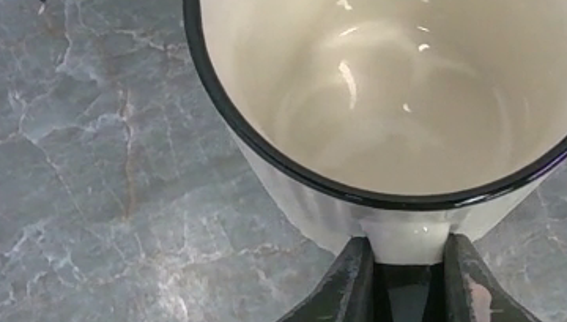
> Estimate the distance from the camera to the spot at pixel x=33, y=147. Measure in cm. Reply in plain English.
Close to 23.7 cm.
> Can you tell how far the spot at pixel x=104, y=261 is from the camera (cm)? Reply in plain English.
That's 23.4 cm.
> Estimate the camera's range to the spot at pixel x=492, y=265. Measure in cm. Reply in plain English.
Maybe 22.8 cm.
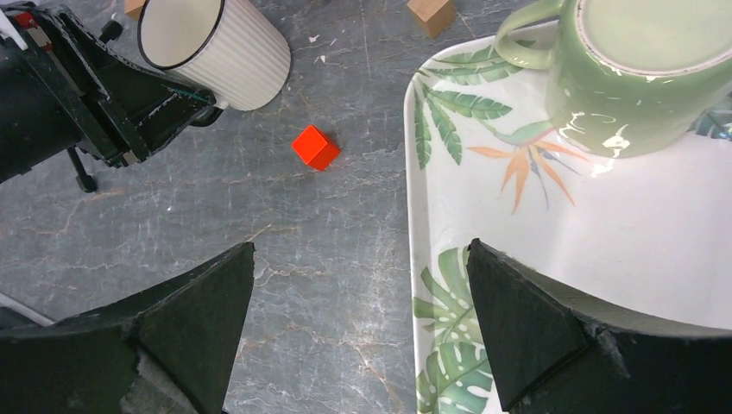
> Estimate the distance from the camera to the spot at pixel x=28, y=101. Measure in cm. Reply in plain English.
Close to 21.2 cm.
> Can you tell how far the spot at pixel x=101, y=21 is from the camera (cm)? Reply in plain English.
That's 48.4 cm.
> Estimate the camera's range to the spot at pixel x=337, y=122. Measure in cm. Reply in plain English.
Maybe 32.7 cm.
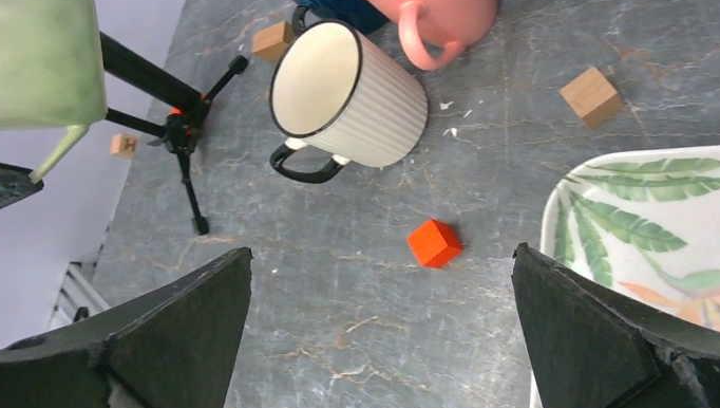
> Estimate the distance from the camera to the spot at pixel x=215, y=267. Measure in cm. Reply in plain English.
Close to 12.2 cm.
> Can you tell how far the spot at pixel x=228, y=44 is from the camera (cm)? Reply in plain English.
That's 58.7 cm.
> Estimate the camera's range to the spot at pixel x=211, y=256. Measure in cm. Reply in plain English.
Maybe 52.3 cm.
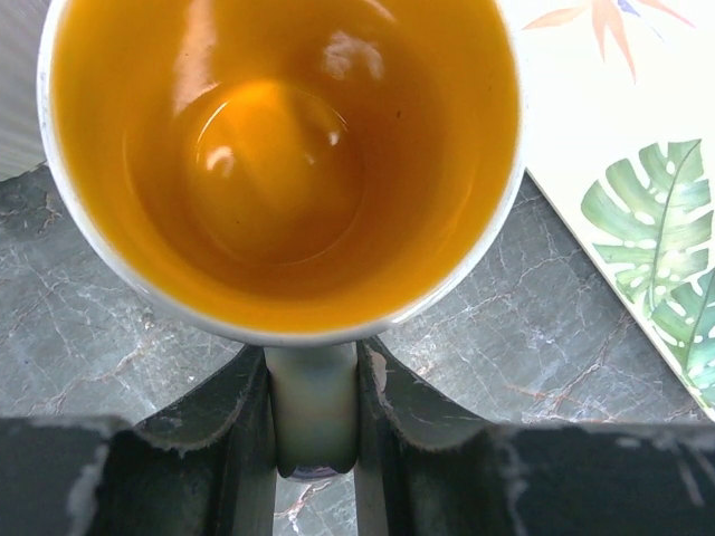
> Estimate the distance from the camera to the spot at pixel x=400, y=27. Measure in cm. Reply in plain English.
Close to 11.3 cm.
> Can you tell how far the spot at pixel x=682, y=364 is from the camera (cm)? Reply in plain English.
That's 23.9 cm.
> Estimate the camera's range to the spot at pixel x=667, y=382. Measure in cm. Reply in plain English.
Maybe 24.4 cm.
